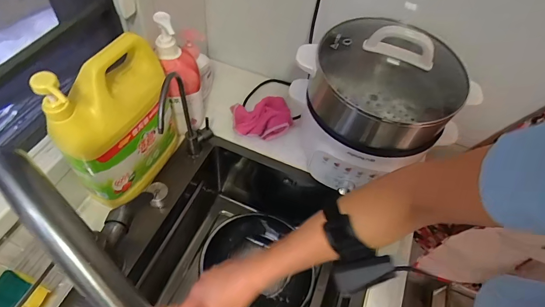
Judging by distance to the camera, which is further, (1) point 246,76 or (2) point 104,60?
(1) point 246,76

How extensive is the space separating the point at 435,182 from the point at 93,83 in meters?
0.439

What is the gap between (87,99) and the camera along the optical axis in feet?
1.427

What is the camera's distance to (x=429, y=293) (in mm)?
1333

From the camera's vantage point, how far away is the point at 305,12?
82.8 centimetres

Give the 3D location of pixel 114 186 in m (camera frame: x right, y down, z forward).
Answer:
(-0.269, 0.055, 0.540)

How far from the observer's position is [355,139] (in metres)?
0.594

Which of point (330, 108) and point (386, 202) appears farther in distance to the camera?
point (330, 108)

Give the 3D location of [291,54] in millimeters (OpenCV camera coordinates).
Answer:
(55, -306, 1023)

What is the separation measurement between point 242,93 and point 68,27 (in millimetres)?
453

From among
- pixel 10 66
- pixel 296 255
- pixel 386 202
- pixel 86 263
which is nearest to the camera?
pixel 86 263

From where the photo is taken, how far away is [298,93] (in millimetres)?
675

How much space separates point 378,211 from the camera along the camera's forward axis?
0.374m

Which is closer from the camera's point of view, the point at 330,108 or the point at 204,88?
the point at 330,108

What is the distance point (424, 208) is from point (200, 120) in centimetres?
50.6

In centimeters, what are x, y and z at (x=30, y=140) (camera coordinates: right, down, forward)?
(-42.1, -2.2, 54.2)

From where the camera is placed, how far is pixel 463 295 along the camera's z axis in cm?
131.0

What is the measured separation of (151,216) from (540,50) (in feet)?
3.039

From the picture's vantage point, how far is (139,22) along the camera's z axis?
603mm

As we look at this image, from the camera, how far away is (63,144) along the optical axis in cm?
44.4

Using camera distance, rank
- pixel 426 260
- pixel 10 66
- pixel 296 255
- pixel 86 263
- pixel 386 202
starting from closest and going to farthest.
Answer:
pixel 86 263 → pixel 386 202 → pixel 296 255 → pixel 10 66 → pixel 426 260

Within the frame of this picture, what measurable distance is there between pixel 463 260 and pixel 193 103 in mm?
777

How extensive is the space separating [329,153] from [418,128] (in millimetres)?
152
